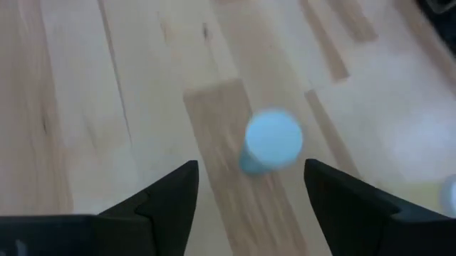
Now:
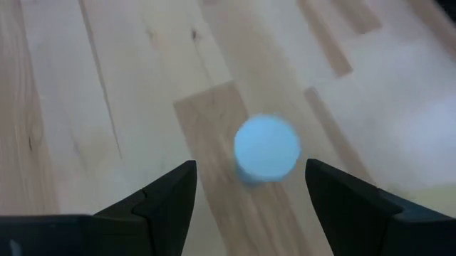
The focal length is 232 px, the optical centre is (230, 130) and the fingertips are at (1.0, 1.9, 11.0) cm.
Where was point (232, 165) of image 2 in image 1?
[235, 157]
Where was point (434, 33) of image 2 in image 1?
[424, 47]
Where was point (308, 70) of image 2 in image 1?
[309, 73]
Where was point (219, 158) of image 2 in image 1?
[223, 150]
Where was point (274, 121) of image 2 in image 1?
[283, 117]
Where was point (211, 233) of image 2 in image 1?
[214, 219]
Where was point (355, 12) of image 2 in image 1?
[355, 22]
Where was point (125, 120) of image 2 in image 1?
[136, 108]
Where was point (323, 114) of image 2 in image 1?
[322, 115]
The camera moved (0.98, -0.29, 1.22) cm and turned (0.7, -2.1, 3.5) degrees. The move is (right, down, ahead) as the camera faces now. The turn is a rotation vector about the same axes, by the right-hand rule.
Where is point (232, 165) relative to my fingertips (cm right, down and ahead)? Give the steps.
Match in image 1: (235, 157)
Lens distortion: small
Without the rotation = (235, 157) rotated by (-0.7, 2.1, -3.5) degrees = (245, 159)
Disparity in x = 245 - 232 = 13 px
Pixels from centre = 245 - 230 = 15 px
Depth = (focal length × move right - pixels from centre × move ahead) / disparity = (232 × 0.98 - 15 × 1.22) / 13 = (227.36 - 18.3) / 13 = 209.06 / 13 = 16.1 cm
Right of the camera = (x - centre x) × depth / focal length = (232 - 230) × 16.1 / 232 = 0.1 cm
Down from the camera = (y - centre y) × depth / focal length = (165 - 130) × 16.1 / 232 = 2.4 cm
Offset = (right, down, depth) - fingertips = (0.1, 2.4, 16.1) - (1.0, 1.9, 11.0) = (-0.9, 0.5, 5.1) cm
If I closed now, would that point be between the fingertips? no
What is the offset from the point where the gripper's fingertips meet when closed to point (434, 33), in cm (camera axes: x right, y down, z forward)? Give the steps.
Match in image 1: (424, 47)
Lens distortion: small
Without the rotation = (424, 47) rotated by (-0.7, 2.1, -3.5) degrees = (432, 35)
Disparity in x = 432 - 434 = -2 px, too small to triangulate
Depth by eye ≈ 18.7 cm
Right of the camera ≈ 16.8 cm
Down from the camera ≈ -8.0 cm
Offset = (right, down, depth) - fingertips = (16.8, -8.0, 18.7) - (1.0, 1.9, 11.0) = (15.8, -9.9, 7.7) cm
If I closed now, would that point be between the fingertips? no
